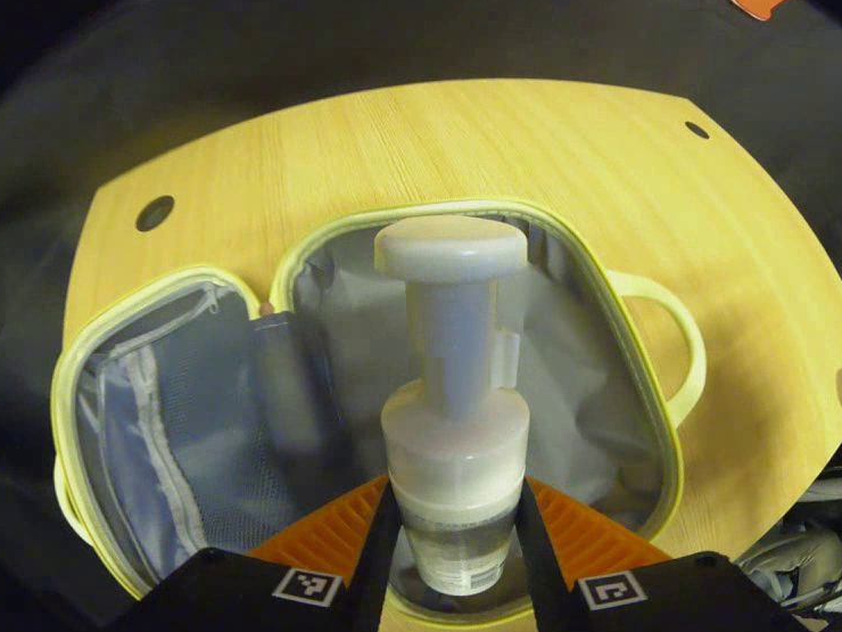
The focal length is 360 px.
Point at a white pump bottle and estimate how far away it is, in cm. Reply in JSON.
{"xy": [453, 417], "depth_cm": 10.3}
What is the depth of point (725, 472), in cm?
27.5
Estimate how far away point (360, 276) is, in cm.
29.4
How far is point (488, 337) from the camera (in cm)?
9.4
